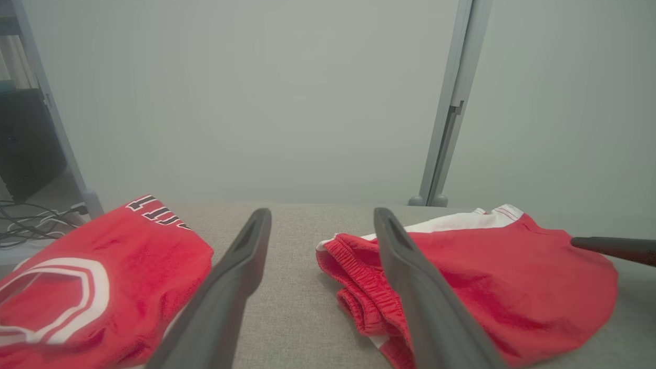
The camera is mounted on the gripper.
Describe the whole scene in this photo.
Two pieces of red and white clothing lie crumpled on a grey surface, one on the left and one on the right. Two dark gripper fingers reach in from the bottom, and another dark tip pokes in from the right edge. Behind them are pale panels with metal framing, and some dark cables are visible at the far left.
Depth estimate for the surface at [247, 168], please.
Depth: 27 inches.
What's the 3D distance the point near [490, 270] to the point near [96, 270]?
Around 12 inches, point to point.
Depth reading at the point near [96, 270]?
About 8 inches.
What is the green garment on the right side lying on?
The garment is red, not green; it's on a grey surface.
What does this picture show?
It shows a gripper's view of two red and white garments lying on a grey surface in front of pale panels.
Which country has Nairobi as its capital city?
Kenya
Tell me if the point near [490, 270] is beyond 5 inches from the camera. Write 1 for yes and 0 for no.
1
